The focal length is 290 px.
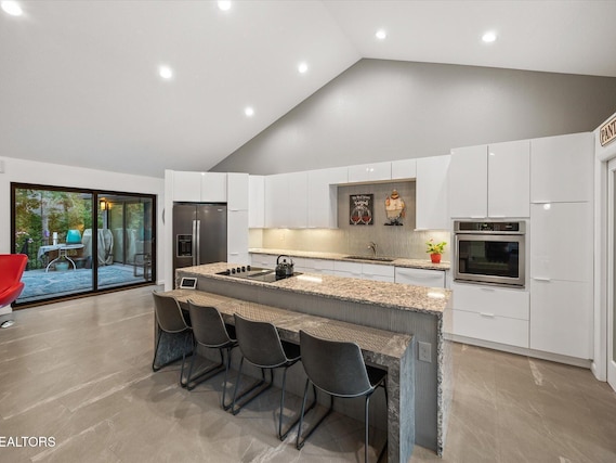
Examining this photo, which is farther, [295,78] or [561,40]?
[295,78]

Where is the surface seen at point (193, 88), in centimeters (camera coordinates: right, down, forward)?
(-172, -214, 437)

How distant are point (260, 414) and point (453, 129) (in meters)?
4.17

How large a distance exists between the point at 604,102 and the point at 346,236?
3490 mm

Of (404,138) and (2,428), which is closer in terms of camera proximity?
(2,428)

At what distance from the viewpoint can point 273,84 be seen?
4824mm

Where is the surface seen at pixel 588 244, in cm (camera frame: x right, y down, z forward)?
(275, 13, 292)

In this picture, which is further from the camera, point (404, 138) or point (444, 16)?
point (404, 138)

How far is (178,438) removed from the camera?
1.96m

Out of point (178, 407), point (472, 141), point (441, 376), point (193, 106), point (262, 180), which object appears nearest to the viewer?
point (441, 376)

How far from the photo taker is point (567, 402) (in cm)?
239

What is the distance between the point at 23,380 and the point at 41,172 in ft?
11.9

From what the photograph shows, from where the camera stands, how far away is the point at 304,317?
90.5 inches

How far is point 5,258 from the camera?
4.26 metres

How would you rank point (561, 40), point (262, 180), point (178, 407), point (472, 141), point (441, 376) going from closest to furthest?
1. point (441, 376)
2. point (178, 407)
3. point (561, 40)
4. point (472, 141)
5. point (262, 180)

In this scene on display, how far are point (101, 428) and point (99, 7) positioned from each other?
381cm

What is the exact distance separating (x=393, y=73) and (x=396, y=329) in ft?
13.5

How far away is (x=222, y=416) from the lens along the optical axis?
2.19m

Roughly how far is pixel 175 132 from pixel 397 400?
5.24 m

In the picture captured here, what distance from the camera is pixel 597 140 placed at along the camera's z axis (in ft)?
9.23

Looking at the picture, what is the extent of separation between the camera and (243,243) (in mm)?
5484

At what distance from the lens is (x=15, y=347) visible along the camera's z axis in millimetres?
3312

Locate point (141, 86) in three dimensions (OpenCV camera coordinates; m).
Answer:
(-2.30, -2.00, 4.00)
